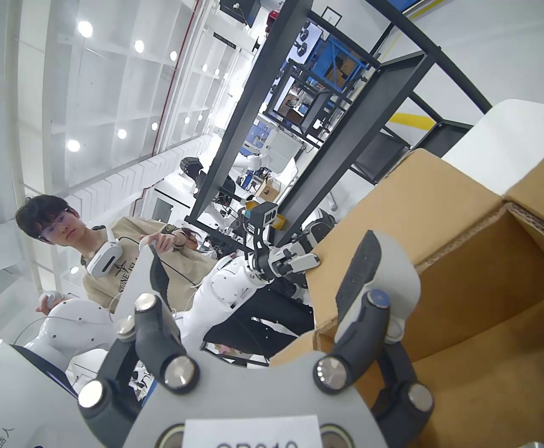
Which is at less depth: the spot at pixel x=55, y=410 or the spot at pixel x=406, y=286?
the spot at pixel x=406, y=286
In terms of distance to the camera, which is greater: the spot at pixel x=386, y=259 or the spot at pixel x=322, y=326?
the spot at pixel x=322, y=326
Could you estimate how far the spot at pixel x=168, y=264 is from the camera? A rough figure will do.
approximately 833 mm
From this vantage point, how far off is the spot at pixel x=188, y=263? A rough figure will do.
approximately 865 mm
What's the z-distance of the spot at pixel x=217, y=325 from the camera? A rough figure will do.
approximately 857 mm
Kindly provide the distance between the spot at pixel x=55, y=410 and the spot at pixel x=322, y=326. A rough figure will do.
approximately 453 mm
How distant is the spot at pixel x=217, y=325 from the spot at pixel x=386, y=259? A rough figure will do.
approximately 917 mm
